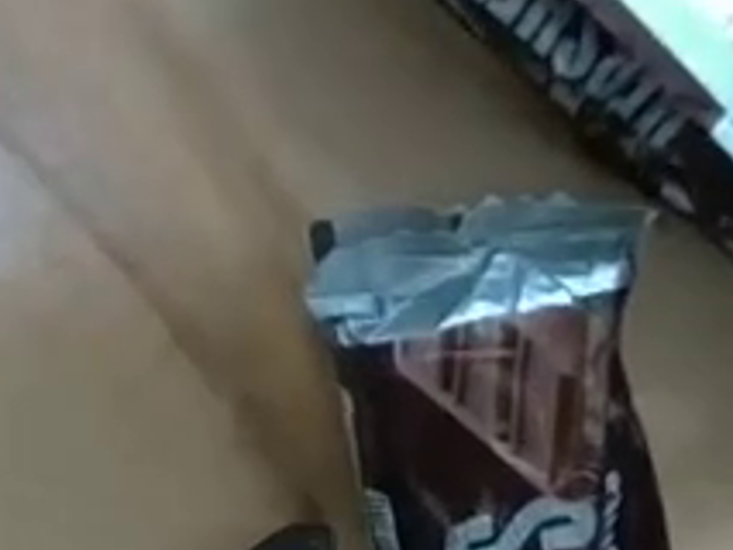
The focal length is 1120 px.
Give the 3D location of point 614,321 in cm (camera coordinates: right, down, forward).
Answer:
(2.3, 0.4, 10.1)

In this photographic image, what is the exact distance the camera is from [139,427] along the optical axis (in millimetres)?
106

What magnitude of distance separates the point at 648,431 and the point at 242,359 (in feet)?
0.135

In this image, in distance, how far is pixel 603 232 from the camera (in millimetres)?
99

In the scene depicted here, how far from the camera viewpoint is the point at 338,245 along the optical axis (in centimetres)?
9.8

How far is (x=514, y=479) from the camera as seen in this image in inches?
3.93

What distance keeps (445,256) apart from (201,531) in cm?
3.6

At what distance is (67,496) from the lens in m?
0.106

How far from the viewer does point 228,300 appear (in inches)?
4.16

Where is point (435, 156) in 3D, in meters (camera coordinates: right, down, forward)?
(0.007, -0.011, 0.106)

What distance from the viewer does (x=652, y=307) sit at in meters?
0.110

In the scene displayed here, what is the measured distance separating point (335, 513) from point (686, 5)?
2.24 inches

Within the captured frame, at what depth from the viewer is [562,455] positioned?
10.1cm

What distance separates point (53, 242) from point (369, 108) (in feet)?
0.100

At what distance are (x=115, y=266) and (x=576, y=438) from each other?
0.146 ft

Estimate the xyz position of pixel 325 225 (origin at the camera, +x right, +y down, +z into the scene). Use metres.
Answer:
(-0.003, -0.004, 0.101)

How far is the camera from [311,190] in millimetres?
105
